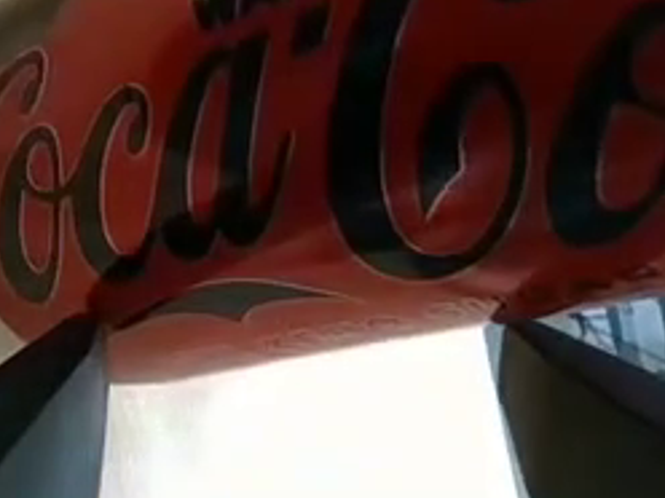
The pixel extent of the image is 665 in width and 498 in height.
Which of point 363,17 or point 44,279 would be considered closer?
point 363,17

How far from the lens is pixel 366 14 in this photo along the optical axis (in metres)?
0.080

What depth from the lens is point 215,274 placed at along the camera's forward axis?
0.096 meters

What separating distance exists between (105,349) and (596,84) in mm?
63

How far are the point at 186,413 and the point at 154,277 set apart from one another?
0.178ft

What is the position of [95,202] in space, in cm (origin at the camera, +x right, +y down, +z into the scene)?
(-2.9, -0.6, 10.2)

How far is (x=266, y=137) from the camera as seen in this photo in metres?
0.087

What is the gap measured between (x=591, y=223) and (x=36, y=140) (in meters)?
0.067

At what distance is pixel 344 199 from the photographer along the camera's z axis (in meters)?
0.085

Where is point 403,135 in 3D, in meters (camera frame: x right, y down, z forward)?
(0.006, -0.011, 0.081)

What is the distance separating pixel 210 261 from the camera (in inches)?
3.77

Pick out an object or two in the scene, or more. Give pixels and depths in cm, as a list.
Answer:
- red can [500, 38]: 7.5 cm

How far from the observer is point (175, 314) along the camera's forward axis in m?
0.102

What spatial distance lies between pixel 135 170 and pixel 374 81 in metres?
0.032

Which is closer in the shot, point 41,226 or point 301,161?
point 301,161

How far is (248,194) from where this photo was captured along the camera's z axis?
9.0 cm

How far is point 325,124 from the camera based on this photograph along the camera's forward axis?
0.084 m

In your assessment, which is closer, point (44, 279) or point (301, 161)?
point (301, 161)
